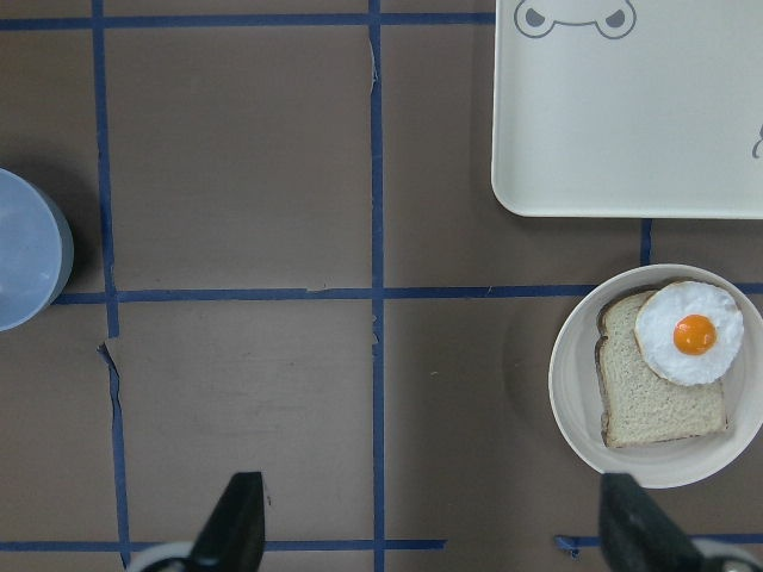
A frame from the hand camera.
Prompt: Suppose a sheet of paper hides the photo's left half. Would most of the plate located at <661, 465> be hidden?
Response: no

Prompt: Would you need to add to the fried egg located at <689, 328>'s x-coordinate to reach the centre's x?
Response: no

